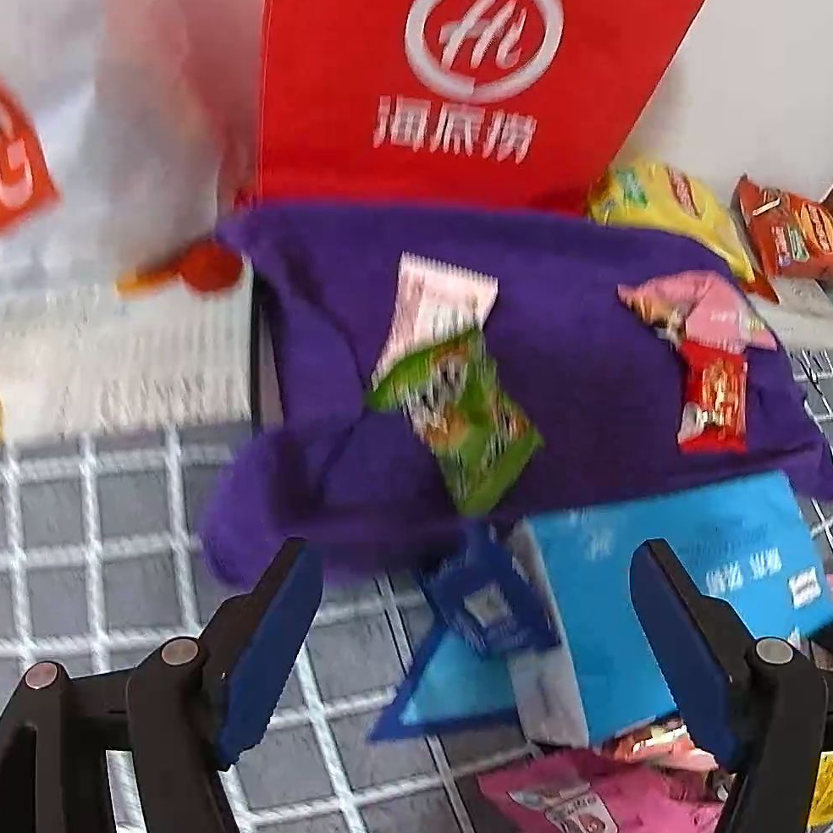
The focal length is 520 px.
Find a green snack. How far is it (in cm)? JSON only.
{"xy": [482, 439], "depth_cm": 21.6}
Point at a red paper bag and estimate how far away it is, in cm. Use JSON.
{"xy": [477, 12], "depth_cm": 20.8}
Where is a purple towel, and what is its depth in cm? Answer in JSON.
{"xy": [346, 478], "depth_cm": 22.7}
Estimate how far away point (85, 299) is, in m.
0.241
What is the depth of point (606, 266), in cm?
36.2
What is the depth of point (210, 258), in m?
0.283
